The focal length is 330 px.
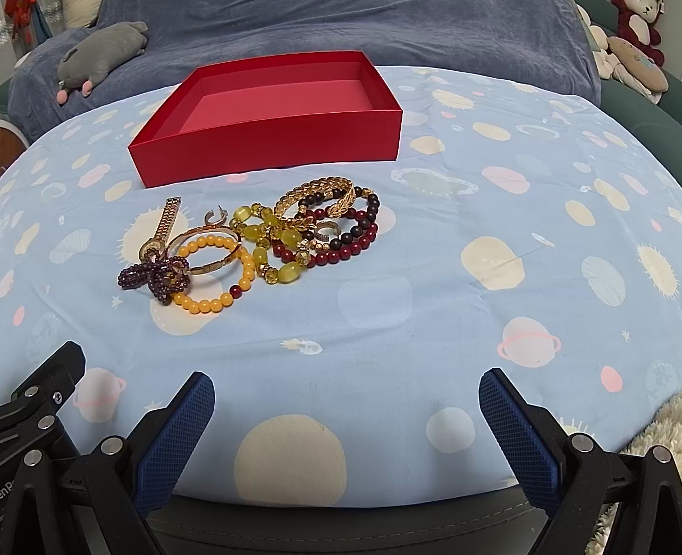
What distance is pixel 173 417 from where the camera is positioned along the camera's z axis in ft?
0.27

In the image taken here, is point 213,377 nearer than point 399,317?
Yes

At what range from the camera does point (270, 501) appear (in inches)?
4.81

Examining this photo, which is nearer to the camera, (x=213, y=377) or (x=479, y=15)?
(x=213, y=377)

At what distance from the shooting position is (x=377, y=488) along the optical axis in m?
0.13

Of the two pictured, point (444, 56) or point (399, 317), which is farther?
point (444, 56)

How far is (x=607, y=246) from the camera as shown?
8.65 inches

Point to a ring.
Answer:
[326,232]

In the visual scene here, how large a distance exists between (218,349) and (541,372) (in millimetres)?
182

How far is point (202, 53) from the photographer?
811 mm

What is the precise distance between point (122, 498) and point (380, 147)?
0.28 metres

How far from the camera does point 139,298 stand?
192 mm

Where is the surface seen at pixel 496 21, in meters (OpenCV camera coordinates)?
(0.603, -1.015, 0.899)

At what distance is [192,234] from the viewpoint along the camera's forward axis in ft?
0.75

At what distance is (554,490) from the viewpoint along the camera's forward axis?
53mm

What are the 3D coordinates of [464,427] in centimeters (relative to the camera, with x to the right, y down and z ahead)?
(6.1, 7.3, 14.2)

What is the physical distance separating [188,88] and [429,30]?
99.7 cm

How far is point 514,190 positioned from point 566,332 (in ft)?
0.47
